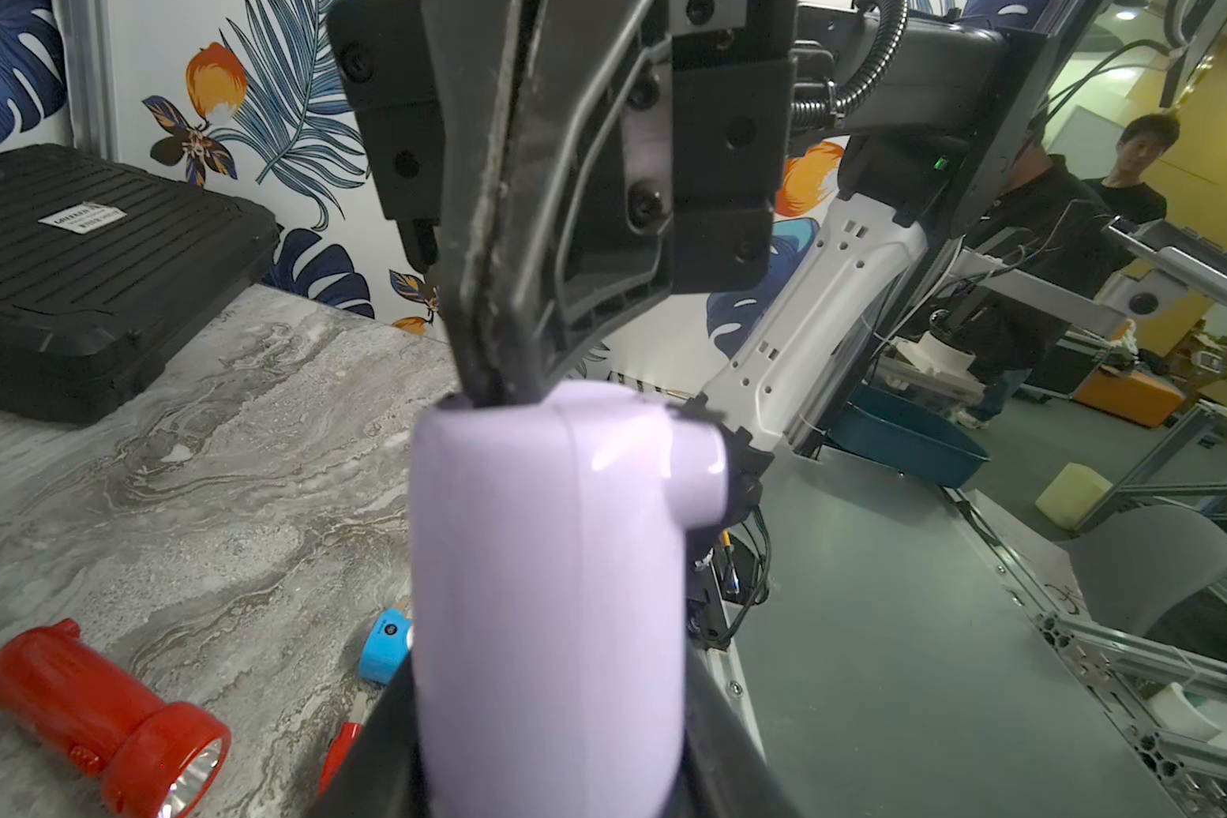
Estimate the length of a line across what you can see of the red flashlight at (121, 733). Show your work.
Physical span ≈ 12.4 cm
Edge pixels: (4, 645), (203, 794)
Apparent span = sqrt((203 - 4)^2 + (794 - 645)^2) = 249 px
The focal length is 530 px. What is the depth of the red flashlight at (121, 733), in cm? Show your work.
Depth = focal length * physical span / apparent span = 530 * 12.4 / 249 = 26.4 cm
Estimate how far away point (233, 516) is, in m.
0.402
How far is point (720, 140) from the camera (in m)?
0.127
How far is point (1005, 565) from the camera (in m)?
0.686
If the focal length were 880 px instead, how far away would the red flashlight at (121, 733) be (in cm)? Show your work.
Depth = focal length * physical span / apparent span = 880 * 12.4 / 249 = 43.8 cm
